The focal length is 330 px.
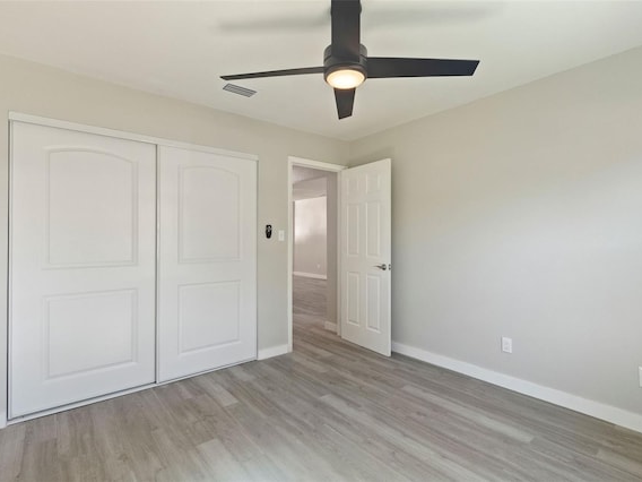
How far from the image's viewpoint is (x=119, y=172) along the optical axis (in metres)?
2.70

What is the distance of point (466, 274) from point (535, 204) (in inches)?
33.3

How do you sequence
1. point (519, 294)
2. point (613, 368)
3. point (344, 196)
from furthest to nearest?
1. point (344, 196)
2. point (519, 294)
3. point (613, 368)

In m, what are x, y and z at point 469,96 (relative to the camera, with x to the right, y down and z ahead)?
(1.32, -1.28, 2.96)

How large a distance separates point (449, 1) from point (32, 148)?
2865mm

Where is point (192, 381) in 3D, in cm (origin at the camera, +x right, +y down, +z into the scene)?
(-115, 126, 298)

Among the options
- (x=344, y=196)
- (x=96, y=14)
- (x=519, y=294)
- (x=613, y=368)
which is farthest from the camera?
(x=344, y=196)

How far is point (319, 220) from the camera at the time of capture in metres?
10.3

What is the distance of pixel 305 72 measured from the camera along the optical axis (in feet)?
5.71

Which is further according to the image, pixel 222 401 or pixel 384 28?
pixel 222 401

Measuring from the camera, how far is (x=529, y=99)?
8.85ft

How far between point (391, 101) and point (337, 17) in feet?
5.85

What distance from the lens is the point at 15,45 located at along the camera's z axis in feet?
7.18

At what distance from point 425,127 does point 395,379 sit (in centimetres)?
252

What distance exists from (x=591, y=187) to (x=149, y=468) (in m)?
3.38

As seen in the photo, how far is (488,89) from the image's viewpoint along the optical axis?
283 centimetres

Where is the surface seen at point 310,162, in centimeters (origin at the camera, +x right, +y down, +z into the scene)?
(-13, -93, 394)

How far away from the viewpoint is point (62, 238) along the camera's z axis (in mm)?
2470

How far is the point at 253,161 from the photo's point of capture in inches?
137

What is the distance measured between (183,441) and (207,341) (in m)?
1.15

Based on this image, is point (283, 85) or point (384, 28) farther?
point (283, 85)

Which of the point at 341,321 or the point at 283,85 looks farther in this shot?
the point at 341,321

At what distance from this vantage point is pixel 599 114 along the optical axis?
2364mm
